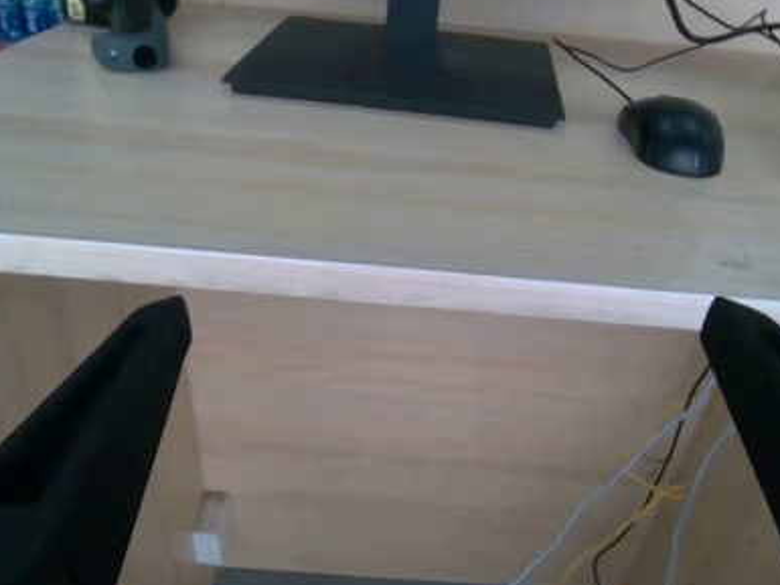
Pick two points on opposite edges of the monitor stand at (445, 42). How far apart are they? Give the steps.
Real size: about 21.3 cm
Edge pixels: (280, 24), (550, 54)
Apparent size = sqrt((550 - 280)^2 + (54 - 24)^2) = 272 px
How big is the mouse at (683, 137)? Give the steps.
Real size: about 6.1 cm
Edge pixels: (619, 126), (723, 144)
Apparent size = sqrt((723 - 619)^2 + (144 - 126)^2) = 106 px
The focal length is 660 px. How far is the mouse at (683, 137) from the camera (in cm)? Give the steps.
Distance = focal length * real size / apparent size = 660 * 6.1 / 106 = 38.0 cm
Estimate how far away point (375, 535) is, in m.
1.092
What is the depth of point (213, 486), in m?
1.027
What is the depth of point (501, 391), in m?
0.887
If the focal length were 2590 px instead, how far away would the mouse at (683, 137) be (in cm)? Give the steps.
Distance = focal length * real size / apparent size = 2590 * 6.1 / 106 = 149.0 cm
